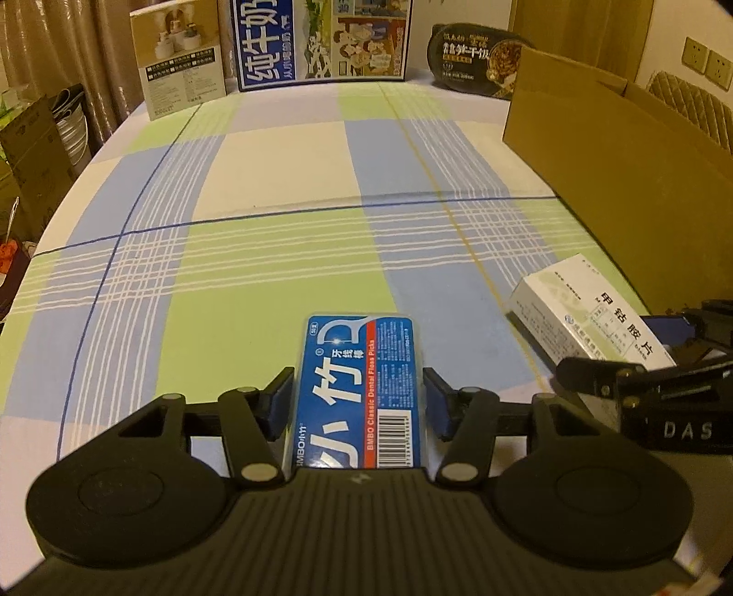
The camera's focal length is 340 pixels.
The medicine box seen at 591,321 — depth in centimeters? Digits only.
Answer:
15.8
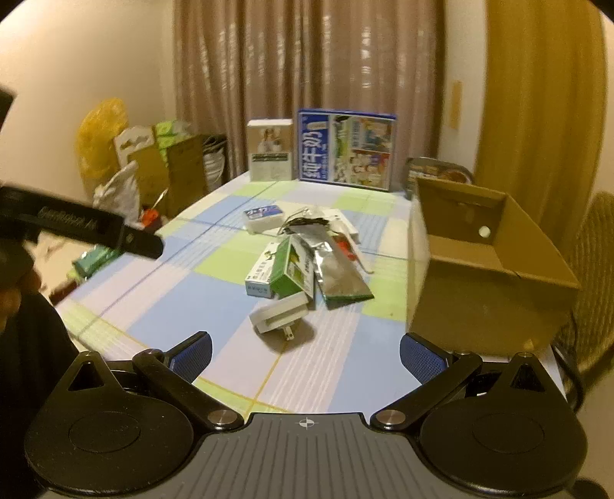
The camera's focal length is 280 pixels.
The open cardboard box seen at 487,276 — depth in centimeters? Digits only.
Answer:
25.6
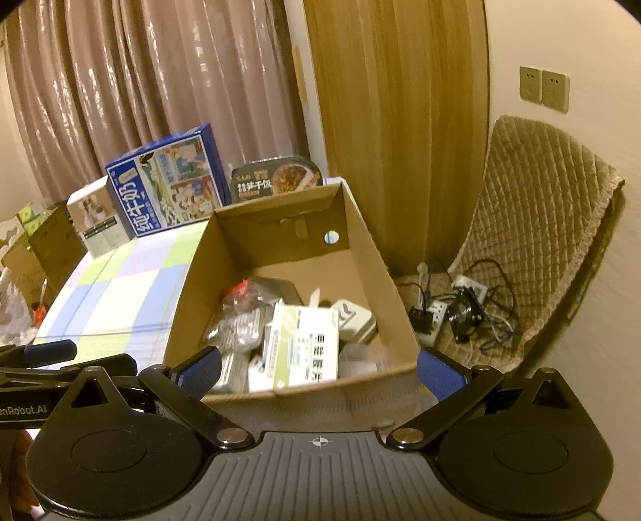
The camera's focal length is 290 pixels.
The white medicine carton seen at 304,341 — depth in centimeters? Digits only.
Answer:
29.9
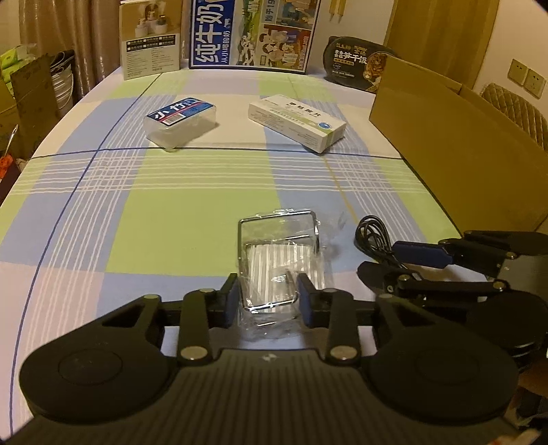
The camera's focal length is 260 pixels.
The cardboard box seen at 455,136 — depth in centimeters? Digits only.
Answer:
22.6
